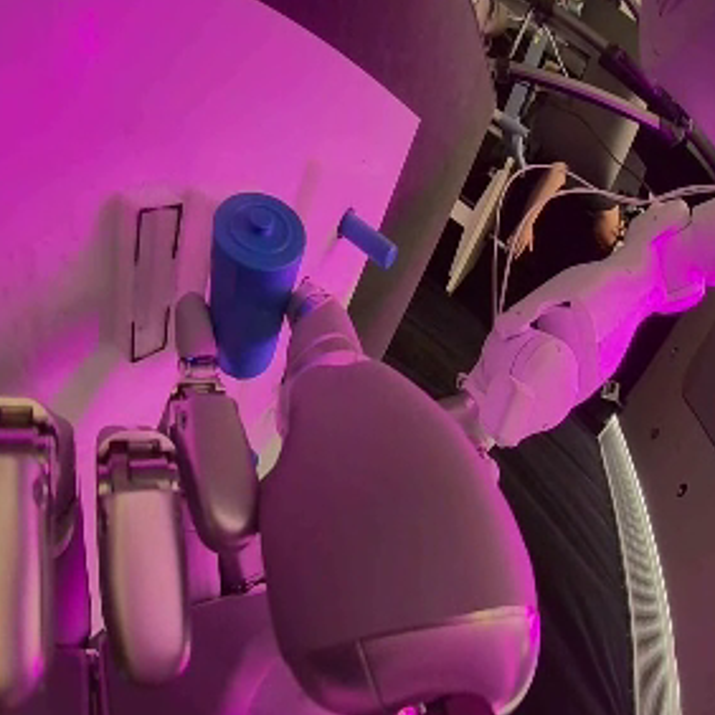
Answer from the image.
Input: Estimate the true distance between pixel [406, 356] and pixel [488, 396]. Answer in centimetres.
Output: Best guess: 139 centimetres.
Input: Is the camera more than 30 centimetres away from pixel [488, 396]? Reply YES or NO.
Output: YES
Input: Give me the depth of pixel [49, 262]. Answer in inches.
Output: Looks like 3 inches.
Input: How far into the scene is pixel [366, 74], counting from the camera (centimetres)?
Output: About 19 centimetres from the camera.
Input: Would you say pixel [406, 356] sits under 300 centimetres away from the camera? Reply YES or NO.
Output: YES
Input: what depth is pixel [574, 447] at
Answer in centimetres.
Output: Somewhere near 231 centimetres.
